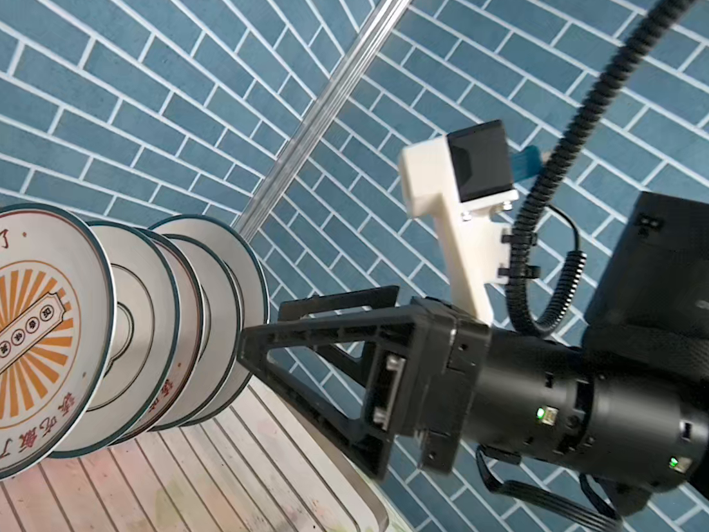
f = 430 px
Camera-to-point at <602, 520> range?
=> approximately 20.2 cm
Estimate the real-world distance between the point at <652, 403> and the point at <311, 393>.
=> approximately 13.4 cm
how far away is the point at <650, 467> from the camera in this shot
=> approximately 18.6 cm
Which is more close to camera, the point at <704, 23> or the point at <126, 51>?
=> the point at <126, 51>
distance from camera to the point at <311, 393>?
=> approximately 17.3 cm
